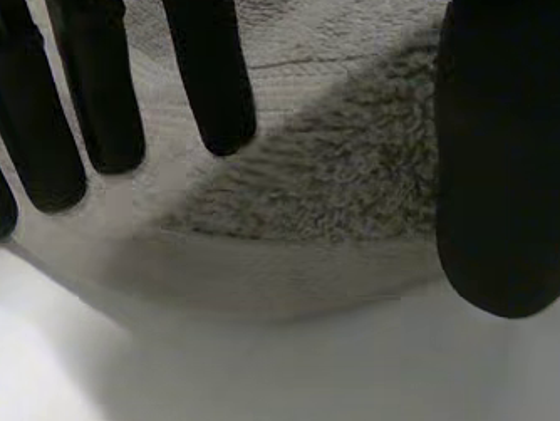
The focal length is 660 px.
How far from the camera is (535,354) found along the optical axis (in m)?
0.133

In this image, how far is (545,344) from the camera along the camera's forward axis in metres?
0.134

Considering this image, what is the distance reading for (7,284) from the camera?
0.260 m

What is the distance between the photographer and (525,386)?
0.129 metres

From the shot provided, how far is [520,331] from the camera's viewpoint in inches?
5.49

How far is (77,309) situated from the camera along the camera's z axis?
0.708ft

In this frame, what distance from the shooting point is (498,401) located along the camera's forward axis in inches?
5.06

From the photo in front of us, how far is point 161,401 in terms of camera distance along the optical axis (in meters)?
0.165

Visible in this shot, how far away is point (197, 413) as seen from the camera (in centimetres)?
15.7
